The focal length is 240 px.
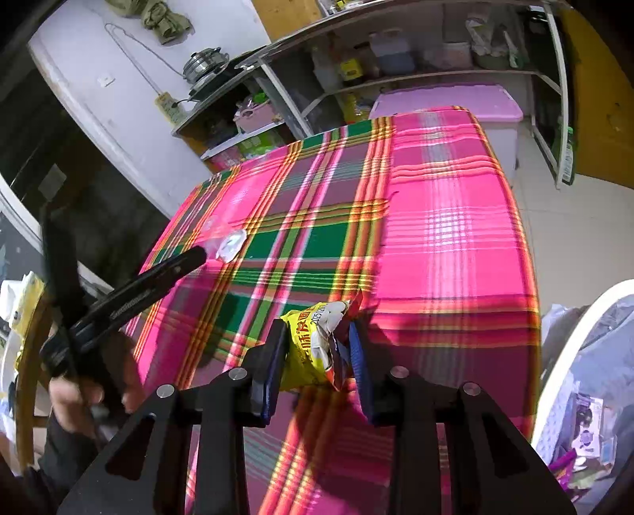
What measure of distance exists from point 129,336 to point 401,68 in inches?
47.17

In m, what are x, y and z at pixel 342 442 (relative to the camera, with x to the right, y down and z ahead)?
(0.014, 0.095, 0.106)

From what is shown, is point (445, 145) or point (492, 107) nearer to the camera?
point (445, 145)

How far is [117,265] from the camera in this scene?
2323 millimetres

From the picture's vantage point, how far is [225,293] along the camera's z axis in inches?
8.92

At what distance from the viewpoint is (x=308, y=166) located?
0.958ft

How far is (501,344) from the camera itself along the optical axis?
95 mm

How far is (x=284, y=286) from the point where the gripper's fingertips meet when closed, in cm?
7.2

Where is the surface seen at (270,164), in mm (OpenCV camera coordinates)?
(-71, -161, 358)

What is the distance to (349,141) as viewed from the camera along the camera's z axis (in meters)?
0.28

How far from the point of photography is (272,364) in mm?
84

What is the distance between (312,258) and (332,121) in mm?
1127

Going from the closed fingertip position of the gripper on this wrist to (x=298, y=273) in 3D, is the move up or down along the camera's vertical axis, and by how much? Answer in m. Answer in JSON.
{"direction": "up", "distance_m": 0.031}

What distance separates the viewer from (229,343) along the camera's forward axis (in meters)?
0.19

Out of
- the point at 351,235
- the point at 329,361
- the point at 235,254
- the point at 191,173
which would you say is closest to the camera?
the point at 329,361

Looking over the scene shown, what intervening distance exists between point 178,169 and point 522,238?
148.2cm

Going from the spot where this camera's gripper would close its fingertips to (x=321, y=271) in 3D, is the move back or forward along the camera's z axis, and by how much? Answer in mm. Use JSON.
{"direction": "forward", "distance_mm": 54}

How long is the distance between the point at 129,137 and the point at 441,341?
1479 mm

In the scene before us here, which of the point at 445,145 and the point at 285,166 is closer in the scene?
the point at 445,145

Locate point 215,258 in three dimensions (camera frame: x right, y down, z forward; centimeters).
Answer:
(-11.9, -0.9, 27.4)

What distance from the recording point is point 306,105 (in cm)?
88.6

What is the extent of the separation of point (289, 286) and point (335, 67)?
3.569 ft

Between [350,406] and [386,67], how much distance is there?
1129 mm

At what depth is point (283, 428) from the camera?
4.92 inches

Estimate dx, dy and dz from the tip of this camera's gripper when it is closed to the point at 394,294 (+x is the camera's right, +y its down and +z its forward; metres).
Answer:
(0.047, -0.019, 0.014)

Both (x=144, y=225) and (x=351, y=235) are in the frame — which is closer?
(x=351, y=235)

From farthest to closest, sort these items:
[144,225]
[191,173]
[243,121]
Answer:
[144,225] > [191,173] > [243,121]
